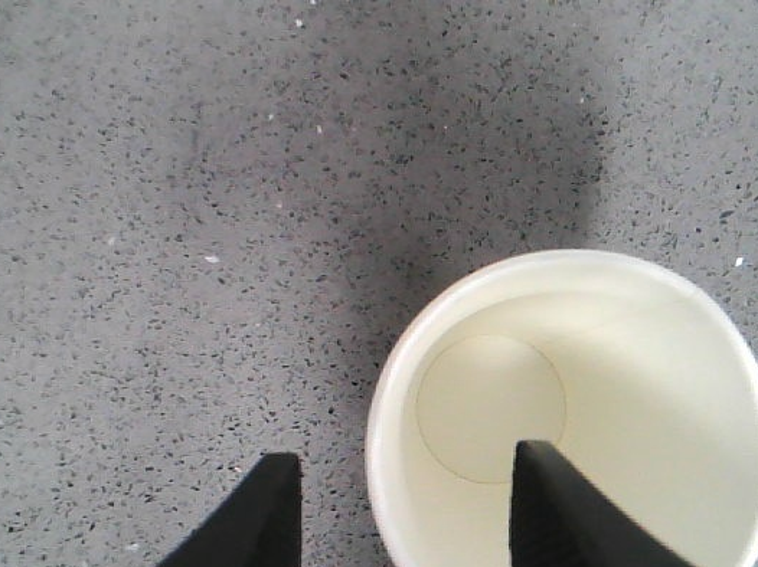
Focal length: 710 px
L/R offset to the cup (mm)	56 to the right
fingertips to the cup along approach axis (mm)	93
